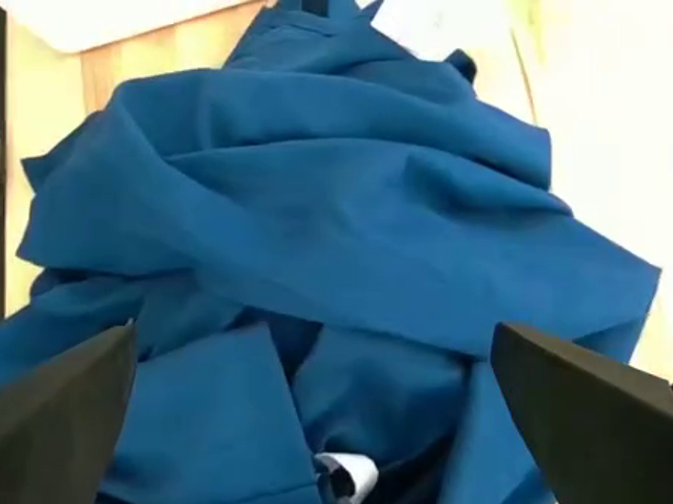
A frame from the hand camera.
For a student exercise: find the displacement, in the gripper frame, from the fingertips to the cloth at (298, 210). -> Looks like 0.3 cm left, 1.0 cm up and 9.3 cm forward.
